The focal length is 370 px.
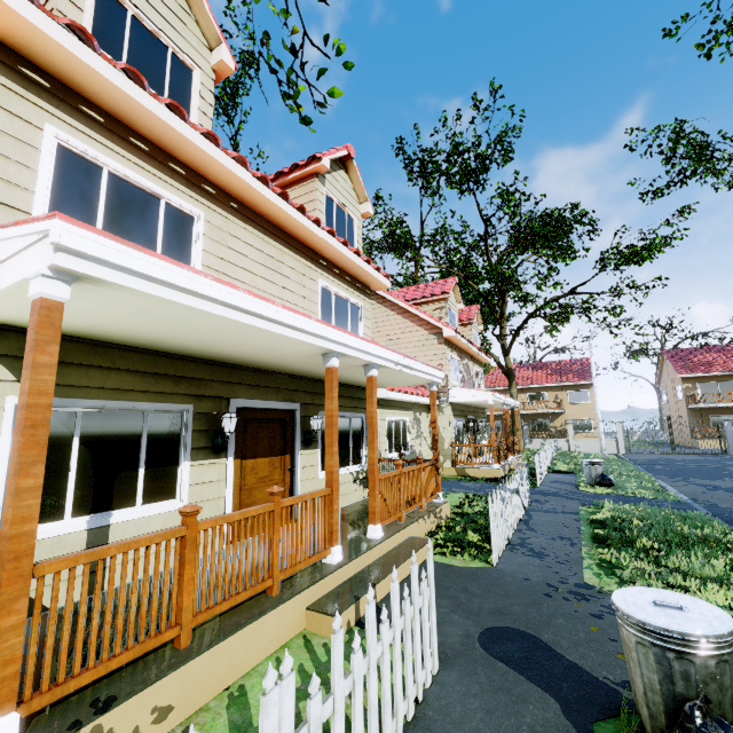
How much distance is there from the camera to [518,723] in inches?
108

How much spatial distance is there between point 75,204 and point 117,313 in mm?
2029

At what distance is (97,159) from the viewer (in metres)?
4.47

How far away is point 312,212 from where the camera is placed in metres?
8.62

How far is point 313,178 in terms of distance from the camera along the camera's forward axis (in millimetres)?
8742

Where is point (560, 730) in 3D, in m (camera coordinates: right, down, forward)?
(1.42, 2.66, 2.68)

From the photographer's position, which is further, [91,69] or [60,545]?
[91,69]

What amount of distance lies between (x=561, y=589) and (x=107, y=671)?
5.15 meters

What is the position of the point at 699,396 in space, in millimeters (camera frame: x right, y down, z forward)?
(30979, 2826, 34125)

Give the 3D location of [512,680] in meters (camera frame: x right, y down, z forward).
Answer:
(1.28, 2.75, 3.21)

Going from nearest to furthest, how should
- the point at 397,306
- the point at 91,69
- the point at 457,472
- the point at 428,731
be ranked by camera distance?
the point at 428,731, the point at 91,69, the point at 457,472, the point at 397,306

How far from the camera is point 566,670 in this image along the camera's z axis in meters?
3.33

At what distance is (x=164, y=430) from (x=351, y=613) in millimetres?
3271

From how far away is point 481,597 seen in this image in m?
4.78

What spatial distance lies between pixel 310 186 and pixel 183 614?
337 inches

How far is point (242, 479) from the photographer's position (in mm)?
5988

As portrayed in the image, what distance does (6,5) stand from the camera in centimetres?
344

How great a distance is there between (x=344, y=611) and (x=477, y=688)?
1.45 metres

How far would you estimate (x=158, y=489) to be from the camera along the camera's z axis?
188 inches

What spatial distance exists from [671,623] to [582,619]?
2318 mm

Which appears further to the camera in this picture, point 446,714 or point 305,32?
point 305,32

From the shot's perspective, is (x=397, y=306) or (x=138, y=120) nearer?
(x=138, y=120)

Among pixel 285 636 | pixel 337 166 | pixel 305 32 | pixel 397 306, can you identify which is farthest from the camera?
pixel 397 306
